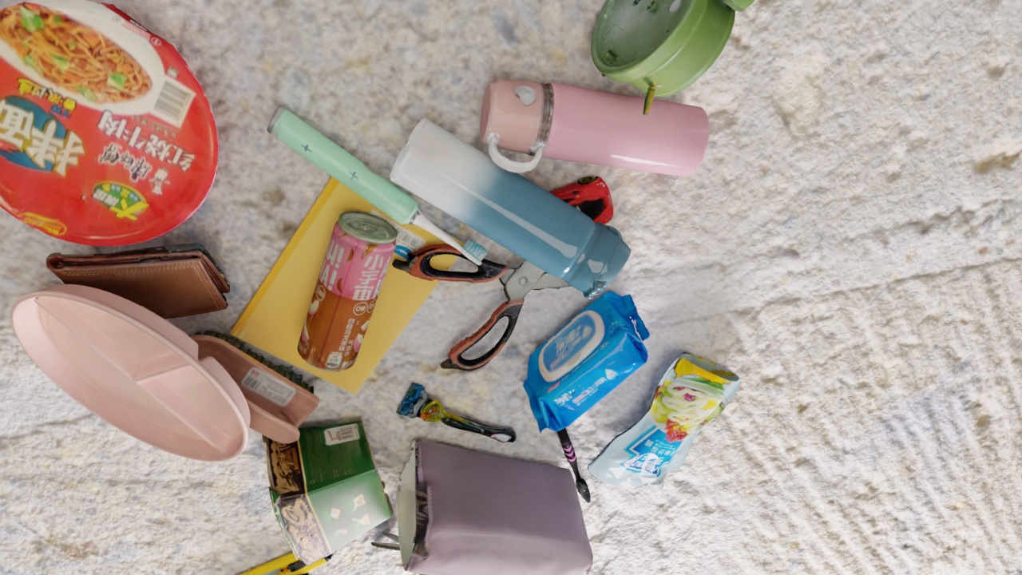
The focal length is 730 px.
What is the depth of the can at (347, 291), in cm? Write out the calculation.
Edge pixels: (372, 214), (321, 369)
True size across the line of sight ≈ 15.2 cm
Apparent size = √((372 − 321)² + (369 − 214)²) = 163 px
Depth = focal length × true size ÷ apparent size = 730 × 15.2 ÷ 163 = 68.1 cm
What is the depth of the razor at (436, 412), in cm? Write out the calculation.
Edge pixels: (403, 397), (515, 434)
True size across the line of sight ≈ 13.1 cm
Apparent size = √((515 − 403)² + (434 − 397)²) = 118 px
Depth = focal length × true size ÷ apparent size = 730 × 13.1 ÷ 118 = 81.0 cm
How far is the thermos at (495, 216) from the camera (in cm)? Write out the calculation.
Edge pixels: (402, 148), (618, 274)
True size across the line of sight ≈ 22.2 cm
Apparent size = √((618 − 402)² + (274 − 148)²) = 250 px
Depth = focal length × true size ÷ apparent size = 730 × 22.2 ÷ 250 = 64.8 cm
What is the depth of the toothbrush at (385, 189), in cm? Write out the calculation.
Edge pixels: (272, 117), (481, 261)
True size across the line of sight ≈ 22.7 cm
Apparent size = √((481 − 272)² + (261 − 117)²) = 254 px
Depth = focal length × true size ÷ apparent size = 730 × 22.7 ÷ 254 = 65.2 cm
